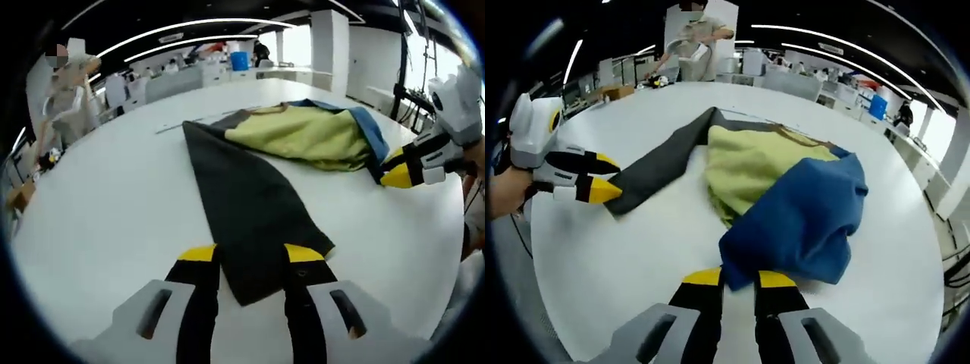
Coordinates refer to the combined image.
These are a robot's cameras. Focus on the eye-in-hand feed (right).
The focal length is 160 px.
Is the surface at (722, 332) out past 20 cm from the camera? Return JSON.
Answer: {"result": false}
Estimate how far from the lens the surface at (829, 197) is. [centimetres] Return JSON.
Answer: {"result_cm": 10.6}
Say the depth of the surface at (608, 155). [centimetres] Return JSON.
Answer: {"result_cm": 24.1}
